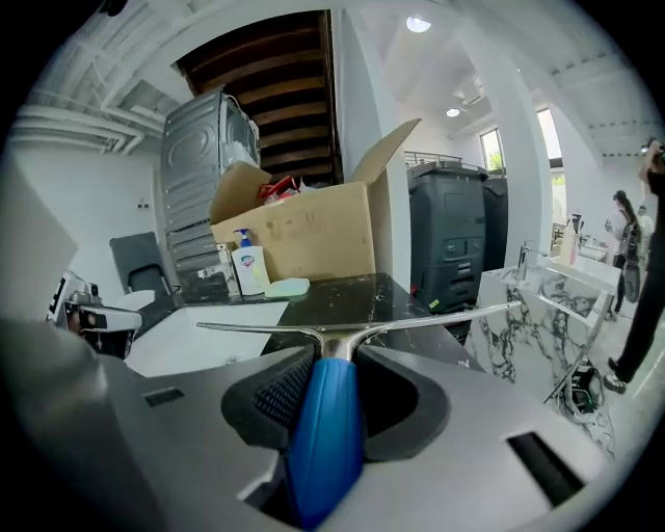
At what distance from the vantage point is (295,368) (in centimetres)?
8.4

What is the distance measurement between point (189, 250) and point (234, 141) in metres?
0.709

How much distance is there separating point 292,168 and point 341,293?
2167mm

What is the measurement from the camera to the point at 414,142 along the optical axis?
3387 millimetres

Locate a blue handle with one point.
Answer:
[327, 431]

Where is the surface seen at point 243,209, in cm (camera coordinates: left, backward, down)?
(44.9, -68.5, -28.2)

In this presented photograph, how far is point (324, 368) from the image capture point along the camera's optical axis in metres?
0.095

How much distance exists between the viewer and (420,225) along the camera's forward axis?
88.4 centimetres

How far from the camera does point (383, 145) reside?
49.2cm

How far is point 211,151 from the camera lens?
59.8 cm

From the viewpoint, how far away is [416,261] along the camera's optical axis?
978mm

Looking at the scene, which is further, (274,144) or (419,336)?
(274,144)

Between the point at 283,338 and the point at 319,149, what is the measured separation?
217.5cm

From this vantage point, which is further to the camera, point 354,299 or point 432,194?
point 432,194

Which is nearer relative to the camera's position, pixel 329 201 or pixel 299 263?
pixel 329 201

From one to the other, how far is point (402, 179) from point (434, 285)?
0.658 meters

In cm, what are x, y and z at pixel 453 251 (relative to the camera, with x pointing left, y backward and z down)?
(-72.7, -82.9, -9.0)

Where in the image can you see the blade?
[353,329]

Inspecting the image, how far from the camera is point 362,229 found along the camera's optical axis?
1.521 feet
